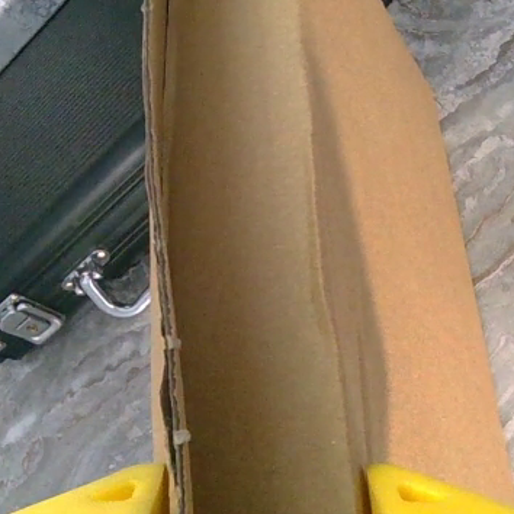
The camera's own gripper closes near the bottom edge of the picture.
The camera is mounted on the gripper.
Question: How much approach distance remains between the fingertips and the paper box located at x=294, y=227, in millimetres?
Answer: 31 millimetres more.

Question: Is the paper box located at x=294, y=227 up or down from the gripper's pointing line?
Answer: Go up.

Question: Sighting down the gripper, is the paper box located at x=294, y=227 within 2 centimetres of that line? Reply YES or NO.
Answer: NO

